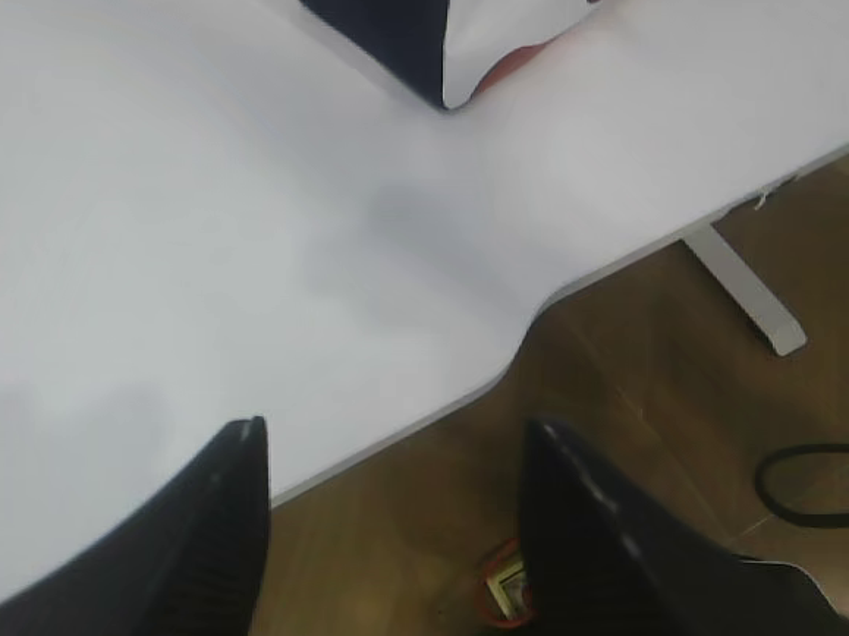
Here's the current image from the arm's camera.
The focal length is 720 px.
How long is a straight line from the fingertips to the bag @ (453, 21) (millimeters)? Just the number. 266
